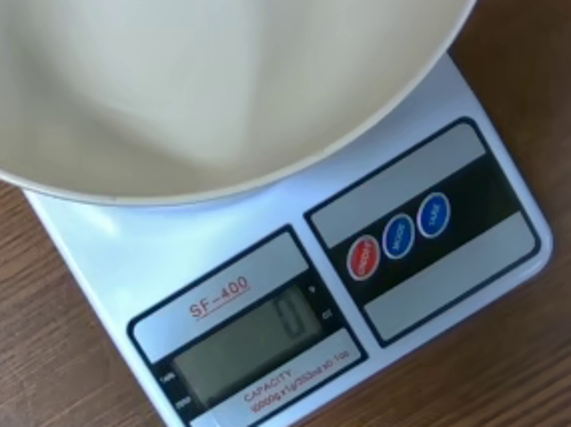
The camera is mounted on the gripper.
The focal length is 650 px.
### How wide is the grey display at (279, 327) from the gripper's point of view? Give it in cm.
1.8

### Give the depth of the grey display at (279, 327) relative to the camera. Give it in cm.
22.9

### I'm curious how long the grey display at (279, 327) is. Give it in cm.
5.1

